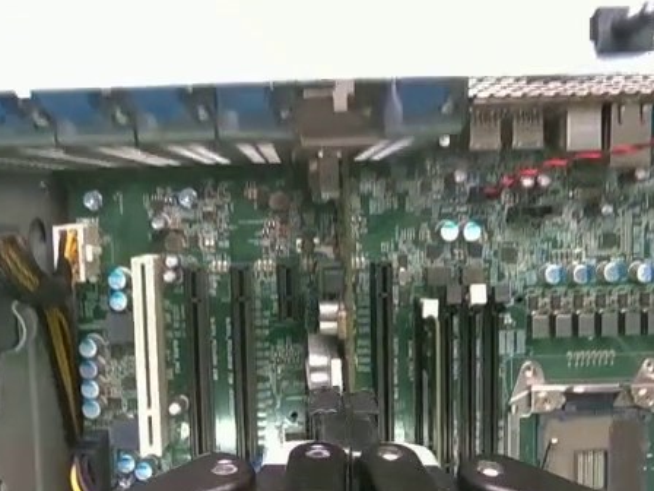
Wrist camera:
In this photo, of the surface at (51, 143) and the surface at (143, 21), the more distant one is the surface at (51, 143).
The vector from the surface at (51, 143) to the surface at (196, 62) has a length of 6.3 centimeters.
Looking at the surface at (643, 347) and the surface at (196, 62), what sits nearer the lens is the surface at (196, 62).
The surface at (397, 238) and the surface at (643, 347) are 12.3 centimeters apart.
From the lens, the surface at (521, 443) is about 26.4 centimeters away.
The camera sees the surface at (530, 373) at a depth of 26.3 centimeters.
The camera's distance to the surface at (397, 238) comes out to 25.6 centimeters.
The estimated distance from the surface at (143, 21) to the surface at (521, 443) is 24.1 centimeters.
